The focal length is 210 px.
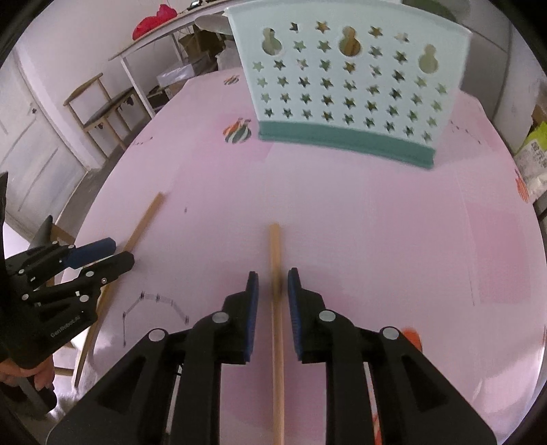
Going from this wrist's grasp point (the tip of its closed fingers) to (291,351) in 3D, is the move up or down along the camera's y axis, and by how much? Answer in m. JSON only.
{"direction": "down", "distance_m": 0.039}

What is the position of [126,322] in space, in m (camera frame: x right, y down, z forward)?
(-0.122, 0.082, 0.133)

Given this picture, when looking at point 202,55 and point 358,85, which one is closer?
point 358,85

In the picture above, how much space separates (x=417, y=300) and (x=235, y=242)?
0.14m

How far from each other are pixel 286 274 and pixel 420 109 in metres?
0.17

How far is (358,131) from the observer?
0.530 ft

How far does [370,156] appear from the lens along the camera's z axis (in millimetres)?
178

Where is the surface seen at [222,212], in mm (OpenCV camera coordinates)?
(-41, -11, 173)

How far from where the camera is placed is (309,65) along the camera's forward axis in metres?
0.12

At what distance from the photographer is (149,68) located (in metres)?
1.37

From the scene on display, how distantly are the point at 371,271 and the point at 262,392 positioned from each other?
104 mm

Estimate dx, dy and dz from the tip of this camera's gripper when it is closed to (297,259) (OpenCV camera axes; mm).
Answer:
(17, -13, 11)

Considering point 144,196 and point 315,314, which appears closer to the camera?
point 315,314

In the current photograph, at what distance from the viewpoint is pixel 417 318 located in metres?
0.10

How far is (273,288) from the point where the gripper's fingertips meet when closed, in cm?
0.5

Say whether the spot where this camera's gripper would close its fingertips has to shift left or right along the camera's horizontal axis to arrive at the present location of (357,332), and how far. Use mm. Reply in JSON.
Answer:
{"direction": "right", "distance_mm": 33}

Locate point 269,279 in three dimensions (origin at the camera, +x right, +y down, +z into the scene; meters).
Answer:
(-0.001, 0.036, 0.137)

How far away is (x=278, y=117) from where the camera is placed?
180mm

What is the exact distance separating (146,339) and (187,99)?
43.2cm

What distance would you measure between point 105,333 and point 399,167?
12.41 inches

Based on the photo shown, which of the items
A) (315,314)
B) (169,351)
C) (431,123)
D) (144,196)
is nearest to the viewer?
(169,351)

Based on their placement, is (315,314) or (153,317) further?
(153,317)

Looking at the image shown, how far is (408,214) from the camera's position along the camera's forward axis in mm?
141

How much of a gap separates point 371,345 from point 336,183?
13.2 cm

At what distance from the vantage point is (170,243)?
16.7cm

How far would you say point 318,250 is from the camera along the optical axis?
0.464 ft

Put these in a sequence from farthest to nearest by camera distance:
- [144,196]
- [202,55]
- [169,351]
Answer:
[202,55]
[144,196]
[169,351]
